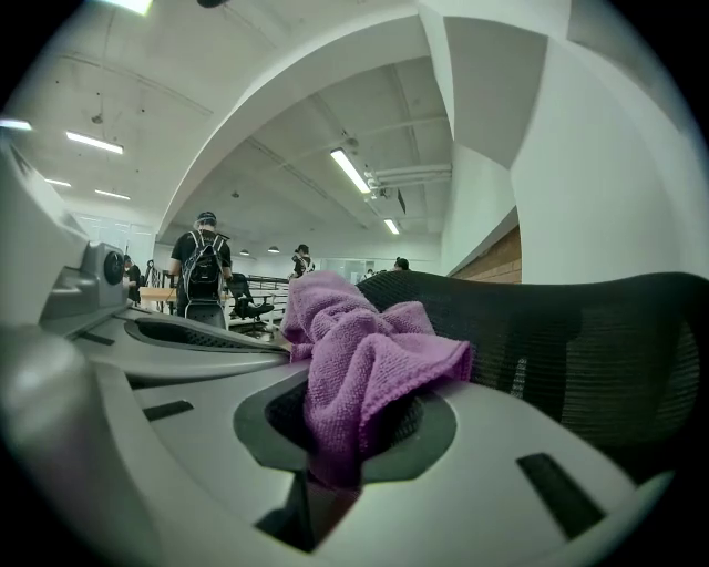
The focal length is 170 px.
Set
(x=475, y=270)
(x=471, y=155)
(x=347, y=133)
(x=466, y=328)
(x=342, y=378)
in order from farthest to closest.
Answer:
(x=347, y=133), (x=475, y=270), (x=471, y=155), (x=466, y=328), (x=342, y=378)

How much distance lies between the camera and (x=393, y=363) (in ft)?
0.214

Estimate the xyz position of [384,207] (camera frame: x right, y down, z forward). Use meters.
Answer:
(0.728, -1.558, 3.454)

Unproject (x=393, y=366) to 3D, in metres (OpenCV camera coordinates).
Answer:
(0.018, 0.037, 0.065)

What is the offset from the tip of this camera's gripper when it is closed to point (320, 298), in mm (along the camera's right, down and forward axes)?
(-16, -38, 14)

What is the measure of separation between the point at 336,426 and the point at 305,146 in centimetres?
328.4

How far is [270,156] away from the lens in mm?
2420

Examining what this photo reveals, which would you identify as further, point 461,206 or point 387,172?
point 387,172

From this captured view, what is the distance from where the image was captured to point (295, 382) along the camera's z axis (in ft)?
0.230

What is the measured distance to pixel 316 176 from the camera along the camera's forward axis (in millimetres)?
3127

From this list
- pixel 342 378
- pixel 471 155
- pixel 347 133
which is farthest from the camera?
pixel 347 133

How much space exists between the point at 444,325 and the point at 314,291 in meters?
0.106

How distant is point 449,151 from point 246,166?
139.58 inches

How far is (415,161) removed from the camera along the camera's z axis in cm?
231.2

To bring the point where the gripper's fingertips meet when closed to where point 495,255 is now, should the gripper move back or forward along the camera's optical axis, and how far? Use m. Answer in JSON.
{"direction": "forward", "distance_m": 0.832}

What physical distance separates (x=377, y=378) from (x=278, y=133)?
10.545 feet

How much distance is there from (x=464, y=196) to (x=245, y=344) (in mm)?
1876

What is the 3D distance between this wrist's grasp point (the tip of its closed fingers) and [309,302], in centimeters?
4.5

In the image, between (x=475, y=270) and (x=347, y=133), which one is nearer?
(x=475, y=270)

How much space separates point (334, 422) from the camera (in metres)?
0.061

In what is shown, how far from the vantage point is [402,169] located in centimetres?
221.5

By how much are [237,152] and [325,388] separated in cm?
369.4

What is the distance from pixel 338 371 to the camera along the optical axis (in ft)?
0.246

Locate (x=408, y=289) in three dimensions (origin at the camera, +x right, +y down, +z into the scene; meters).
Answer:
(0.050, 0.010, 0.142)

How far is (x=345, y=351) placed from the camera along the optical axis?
8.0cm

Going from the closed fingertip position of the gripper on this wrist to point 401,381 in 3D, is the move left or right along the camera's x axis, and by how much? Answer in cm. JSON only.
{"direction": "right", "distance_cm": 2.7}

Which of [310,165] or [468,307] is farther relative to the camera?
[310,165]
